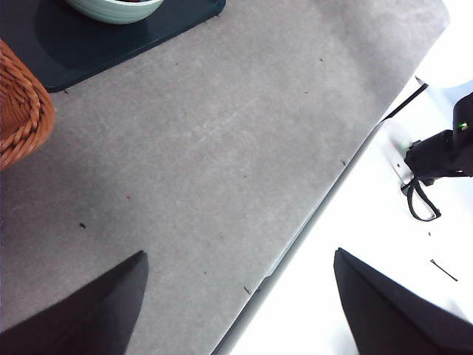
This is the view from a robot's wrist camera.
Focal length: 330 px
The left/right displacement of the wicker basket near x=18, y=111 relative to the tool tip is 15.6cm left.
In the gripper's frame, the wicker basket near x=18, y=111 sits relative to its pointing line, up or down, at 3.3cm up.
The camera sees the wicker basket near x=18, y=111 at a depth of 23.3cm.
